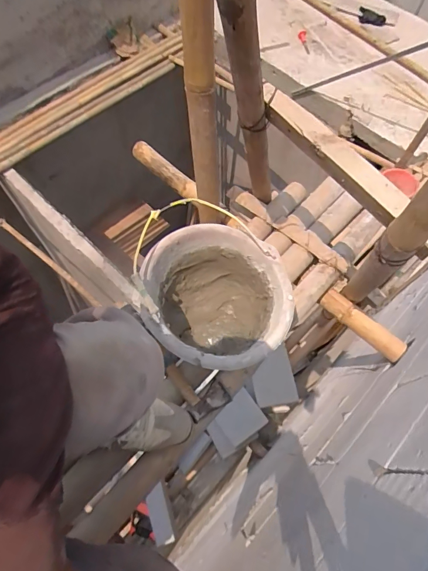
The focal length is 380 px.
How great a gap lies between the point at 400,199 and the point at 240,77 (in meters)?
0.317

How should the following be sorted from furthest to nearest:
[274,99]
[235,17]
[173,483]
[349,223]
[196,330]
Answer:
1. [173,483]
2. [349,223]
3. [196,330]
4. [274,99]
5. [235,17]

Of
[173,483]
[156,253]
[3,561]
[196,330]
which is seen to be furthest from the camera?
[173,483]

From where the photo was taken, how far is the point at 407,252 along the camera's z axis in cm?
56.8

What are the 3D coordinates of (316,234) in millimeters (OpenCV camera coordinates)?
(270, -133, 1004)

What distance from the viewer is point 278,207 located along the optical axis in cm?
104.6

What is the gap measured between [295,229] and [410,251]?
448mm

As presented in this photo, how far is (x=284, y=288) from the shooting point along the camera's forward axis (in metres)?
0.721

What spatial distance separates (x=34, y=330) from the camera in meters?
0.340

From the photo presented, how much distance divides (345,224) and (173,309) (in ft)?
1.753

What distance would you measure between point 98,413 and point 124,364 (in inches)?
1.96

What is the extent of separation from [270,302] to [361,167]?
295 mm

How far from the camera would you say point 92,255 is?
7.803 ft

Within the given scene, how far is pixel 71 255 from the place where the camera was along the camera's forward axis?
8.130 ft

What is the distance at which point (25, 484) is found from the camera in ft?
0.874

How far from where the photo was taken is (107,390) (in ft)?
1.186

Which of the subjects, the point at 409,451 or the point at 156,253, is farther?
the point at 156,253

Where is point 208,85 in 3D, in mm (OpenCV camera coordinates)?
(-10, -358, 684)

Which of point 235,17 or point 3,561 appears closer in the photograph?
point 3,561

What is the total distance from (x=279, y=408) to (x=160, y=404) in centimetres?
118.7

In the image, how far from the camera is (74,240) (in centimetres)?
239.4

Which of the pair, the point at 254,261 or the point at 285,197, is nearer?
the point at 254,261

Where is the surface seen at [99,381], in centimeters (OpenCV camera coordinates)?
(-10.8, 9.1, 36.2)
